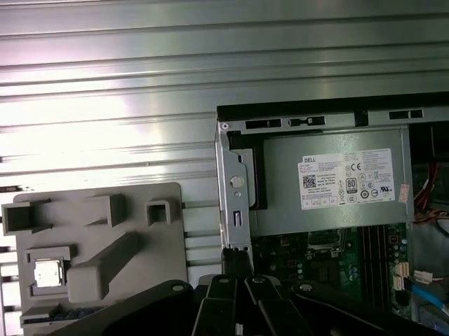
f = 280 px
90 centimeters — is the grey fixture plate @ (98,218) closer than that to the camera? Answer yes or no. yes
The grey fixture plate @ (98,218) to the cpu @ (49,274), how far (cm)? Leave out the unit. 9.1
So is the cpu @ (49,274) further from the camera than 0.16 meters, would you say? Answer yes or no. yes
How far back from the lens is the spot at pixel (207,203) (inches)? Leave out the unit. 14.8
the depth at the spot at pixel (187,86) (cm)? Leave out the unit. 37.3
